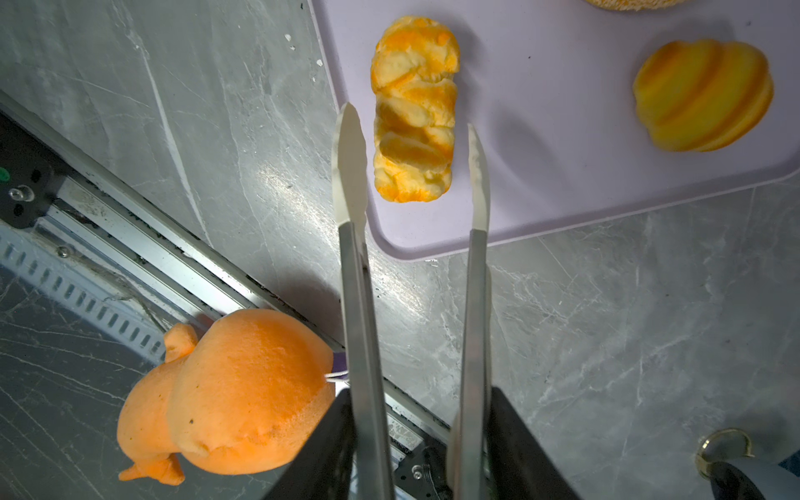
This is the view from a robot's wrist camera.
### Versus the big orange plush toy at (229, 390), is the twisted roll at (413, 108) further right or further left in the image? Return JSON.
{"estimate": "right"}

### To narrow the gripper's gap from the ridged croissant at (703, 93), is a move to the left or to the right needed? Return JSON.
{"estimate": "right"}

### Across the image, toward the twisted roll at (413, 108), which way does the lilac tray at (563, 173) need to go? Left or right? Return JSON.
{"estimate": "left"}

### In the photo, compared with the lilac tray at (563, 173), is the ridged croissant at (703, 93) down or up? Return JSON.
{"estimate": "up"}

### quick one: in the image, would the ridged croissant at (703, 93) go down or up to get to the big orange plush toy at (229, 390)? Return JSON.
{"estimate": "down"}

